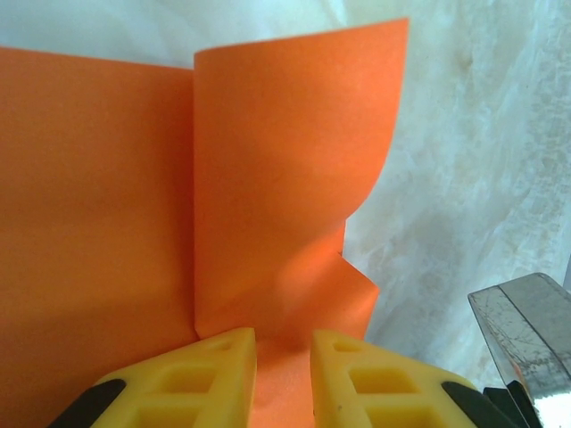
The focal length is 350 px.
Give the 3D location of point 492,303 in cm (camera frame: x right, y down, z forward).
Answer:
(6.1, 2.5, 10.0)

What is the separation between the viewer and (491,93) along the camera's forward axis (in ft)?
0.553

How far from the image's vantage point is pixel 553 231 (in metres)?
0.330

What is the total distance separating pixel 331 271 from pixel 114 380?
0.066 m

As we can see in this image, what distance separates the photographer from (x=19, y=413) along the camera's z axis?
0.061 m

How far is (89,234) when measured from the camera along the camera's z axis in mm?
63

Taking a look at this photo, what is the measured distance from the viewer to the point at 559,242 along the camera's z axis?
362 mm

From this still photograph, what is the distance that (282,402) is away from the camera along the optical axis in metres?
0.104

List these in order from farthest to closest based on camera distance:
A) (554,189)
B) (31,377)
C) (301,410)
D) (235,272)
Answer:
(554,189)
(301,410)
(235,272)
(31,377)

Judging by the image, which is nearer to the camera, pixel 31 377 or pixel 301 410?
pixel 31 377

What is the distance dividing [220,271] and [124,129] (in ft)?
0.118

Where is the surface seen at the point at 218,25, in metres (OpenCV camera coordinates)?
(-0.012, -0.039, 0.071)

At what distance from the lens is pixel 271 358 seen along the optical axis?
9.8cm

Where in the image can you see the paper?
(285, 178)

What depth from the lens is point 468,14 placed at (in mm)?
138

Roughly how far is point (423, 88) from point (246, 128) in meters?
0.087

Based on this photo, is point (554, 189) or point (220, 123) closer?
point (220, 123)

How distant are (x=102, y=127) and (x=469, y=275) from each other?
0.202 m
